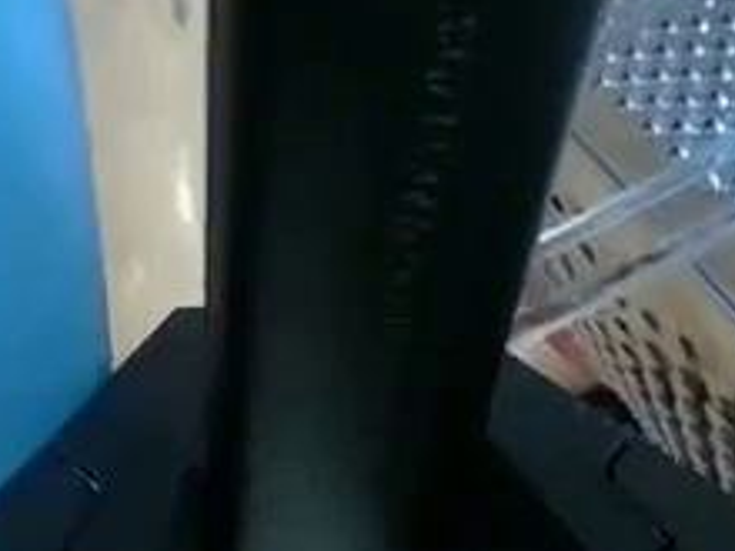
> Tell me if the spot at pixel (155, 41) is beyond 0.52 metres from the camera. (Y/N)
N.
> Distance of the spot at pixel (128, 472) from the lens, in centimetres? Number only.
7.1
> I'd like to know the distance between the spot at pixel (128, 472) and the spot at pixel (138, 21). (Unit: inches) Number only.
6.2
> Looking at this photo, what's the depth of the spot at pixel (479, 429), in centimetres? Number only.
7.9
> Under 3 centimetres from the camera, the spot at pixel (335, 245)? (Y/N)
N.
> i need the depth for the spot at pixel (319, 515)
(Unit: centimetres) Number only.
7.6
